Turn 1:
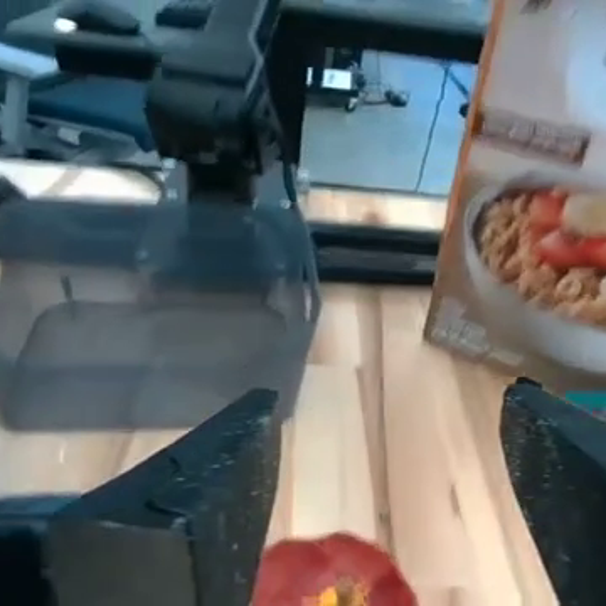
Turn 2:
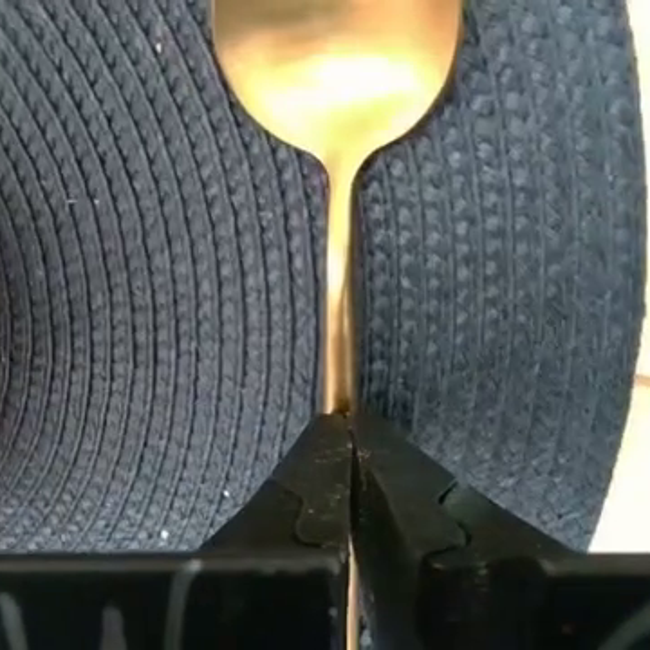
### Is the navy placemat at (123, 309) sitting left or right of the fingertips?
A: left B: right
A

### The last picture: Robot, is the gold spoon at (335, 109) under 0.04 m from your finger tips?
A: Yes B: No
B

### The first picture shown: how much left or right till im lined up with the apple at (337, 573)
0.013 m to the left.

